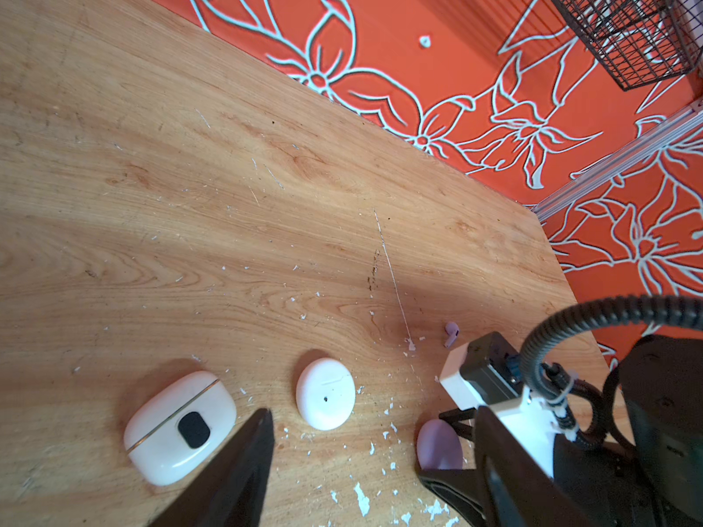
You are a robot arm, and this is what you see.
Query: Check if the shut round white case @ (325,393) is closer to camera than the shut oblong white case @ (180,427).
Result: Nope
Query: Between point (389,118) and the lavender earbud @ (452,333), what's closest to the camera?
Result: Looks like the lavender earbud @ (452,333).
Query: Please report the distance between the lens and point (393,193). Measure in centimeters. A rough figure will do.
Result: Somewhere near 44 cm.
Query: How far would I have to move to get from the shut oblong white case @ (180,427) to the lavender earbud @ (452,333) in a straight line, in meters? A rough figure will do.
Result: approx 0.29 m
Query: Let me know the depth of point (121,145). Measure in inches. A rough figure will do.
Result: That's 10 in.
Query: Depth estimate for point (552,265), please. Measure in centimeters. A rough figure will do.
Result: The camera is 67 cm from point (552,265).
